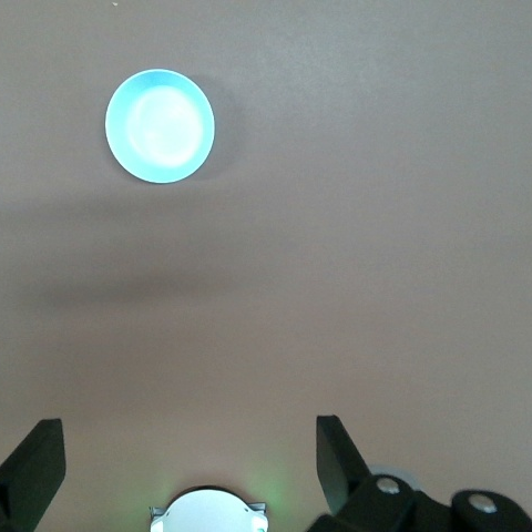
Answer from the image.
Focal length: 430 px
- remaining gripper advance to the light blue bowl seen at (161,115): 0.356m
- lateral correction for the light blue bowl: Left
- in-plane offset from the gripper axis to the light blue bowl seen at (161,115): 0.052m left and 0.196m up
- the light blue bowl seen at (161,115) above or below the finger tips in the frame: Above
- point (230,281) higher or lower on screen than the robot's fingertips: Higher
